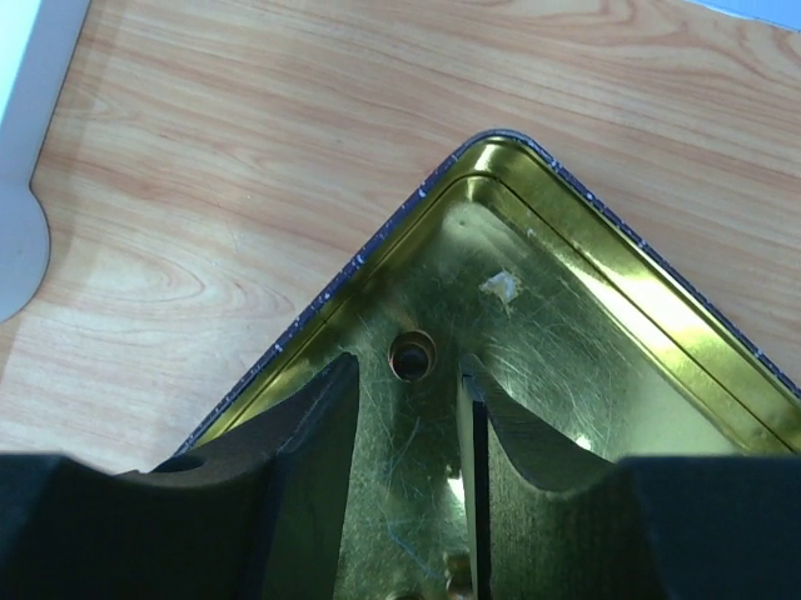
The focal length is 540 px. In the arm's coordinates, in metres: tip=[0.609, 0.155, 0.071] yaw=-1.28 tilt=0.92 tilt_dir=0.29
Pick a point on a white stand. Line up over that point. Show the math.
White stand: pixel (0, 49)
Going straight down, the gripper lands at: (409, 360)
Error right in the image: about -0.127 m
Error up in the image: about 0.096 m
Image right, in the arm's axes = (cos(yaw), sin(yaw)) = (cos(-1.28), sin(-1.28)) = (0.287, -0.958)
Image up, in the arm's axes = (-sin(yaw), cos(yaw)) = (0.958, 0.287)
Move = error right * image right + error up * image up = -0.127 * (0.287, -0.958) + 0.096 * (0.958, 0.287) = (0.056, 0.149) m
New position = tip + move = (0.609, 0.155) + (0.056, 0.149) = (0.665, 0.304) m
Distance to move = sqrt(0.056^2 + 0.149^2) = 0.159 m
Lined up before the move (within 0.02 m)? 0.159 >= 0.02, so no
